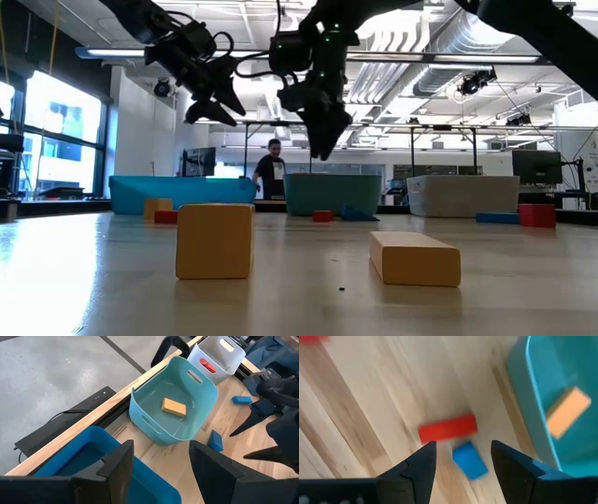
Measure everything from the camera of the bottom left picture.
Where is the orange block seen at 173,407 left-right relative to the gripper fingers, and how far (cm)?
4.6 centimeters to the right
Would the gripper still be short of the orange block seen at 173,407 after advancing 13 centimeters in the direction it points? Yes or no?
yes
